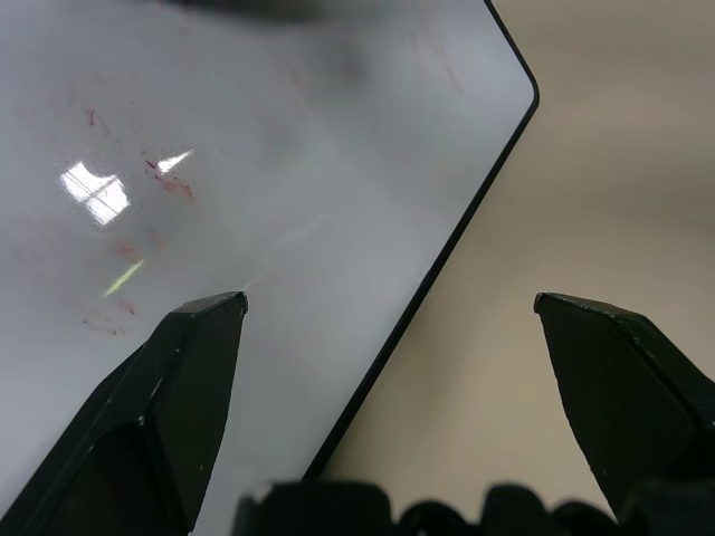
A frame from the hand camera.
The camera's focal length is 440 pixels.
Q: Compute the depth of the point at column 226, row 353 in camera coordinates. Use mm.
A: 89 mm
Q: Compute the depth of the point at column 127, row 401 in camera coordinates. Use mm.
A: 60 mm
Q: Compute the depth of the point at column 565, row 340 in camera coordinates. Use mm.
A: 91 mm
